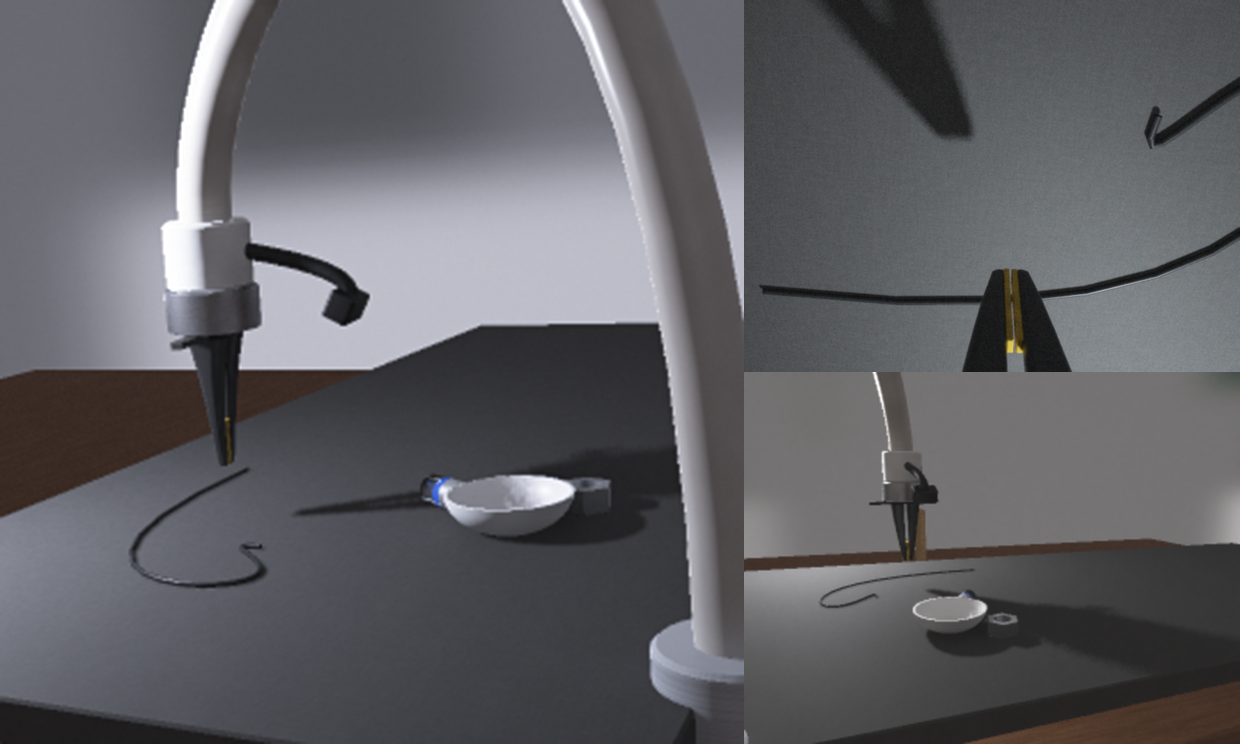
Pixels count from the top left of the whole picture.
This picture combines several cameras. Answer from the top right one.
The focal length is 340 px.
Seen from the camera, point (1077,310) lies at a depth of 24 centimetres.
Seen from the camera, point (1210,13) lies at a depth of 15 centimetres.
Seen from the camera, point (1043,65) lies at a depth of 16 centimetres.
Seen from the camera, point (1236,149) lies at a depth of 18 centimetres.
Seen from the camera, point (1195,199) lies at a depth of 19 centimetres.
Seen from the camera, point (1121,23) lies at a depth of 15 centimetres.
